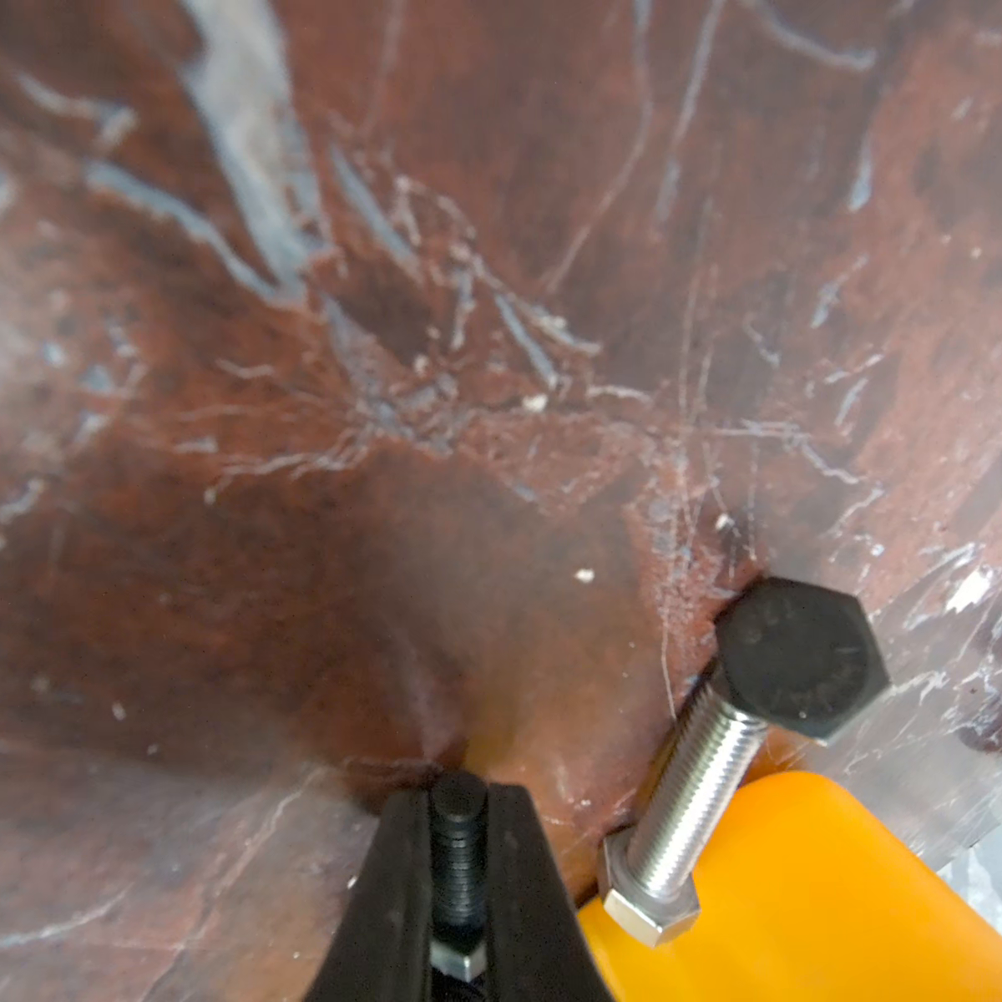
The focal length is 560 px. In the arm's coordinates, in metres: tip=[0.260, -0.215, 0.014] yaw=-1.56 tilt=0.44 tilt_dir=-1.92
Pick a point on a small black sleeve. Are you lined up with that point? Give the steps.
Small black sleeve: at (460, 856)
Going straight down, the gripper lands at: (459, 817)
Offset right in the image: about -0.002 m
Offset up in the image: about 0.002 m
Image right, in the arm's axes = (cos(yaw), sin(yaw)) = (cos(-1.56), sin(-1.56)) = (0.011, -1.000)
Image up, in the arm's axes = (-sin(yaw), cos(yaw)) = (1.000, 0.011)
Move = offset right * image right + offset up * image up = -0.002 * (0.011, -1.000) + 0.002 * (1.000, 0.011) = (0.002, 0.002) m
Goal = tip + move = (0.260, -0.215) + (0.002, 0.002) = (0.262, -0.213) m
Distance to move = sqrt(0.002^2 + 0.002^2) = 0.003 m
Lined up (within 0.02 m)? 0.003 < 0.02, so yes
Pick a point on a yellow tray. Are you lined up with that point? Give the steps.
Yellow tray: at (832, 885)
Going straight down, the gripper lands at: (459, 817)
Offset right in the image: about 0.083 m
Offset up in the image: about -0.048 m
Image right, in the arm's axes = (cos(yaw), sin(yaw)) = (cos(-1.56), sin(-1.56)) = (0.011, -1.000)
Image up, in the arm's axes = (-sin(yaw), cos(yaw)) = (1.000, 0.011)
Move = offset right * image right + offset up * image up = 0.083 * (0.011, -1.000) + (-0.048) * (1.000, 0.011) = (-0.047, -0.084) m
Goal = tip + move = (0.260, -0.215) + (-0.047, -0.084) = (0.213, -0.299) m
Distance to move = sqrt((-0.047)^2 + (-0.084)^2) = 0.096 m
Lined up (within 0.02 m)? 0.096 >= 0.02, so no
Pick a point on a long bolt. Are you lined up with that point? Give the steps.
Long bolt: at (701, 781)
Going straight down, the gripper lands at: (459, 817)
Offset right in the image: about 0.053 m
Offset up in the image: about -0.016 m, ignoring height (the point only appears above the landing spot because of the viewpoint)
Image right, in the arm's axes = (cos(yaw), sin(yaw)) = (cos(-1.56), sin(-1.56)) = (0.011, -1.000)
Image up, in the arm's axes = (-sin(yaw), cos(yaw)) = (1.000, 0.011)
Move = offset right * image right + offset up * image up = 0.053 * (0.011, -1.000) + (-0.016) * (1.000, 0.011) = (-0.015, -0.053) m
Goal = tip + move = (0.260, -0.215) + (-0.015, -0.053) = (0.245, -0.268) m
Distance to move = sqrt((-0.015)^2 + (-0.053)^2) = 0.055 m
Lined up (within 0.02 m)? 0.055 >= 0.02, so no
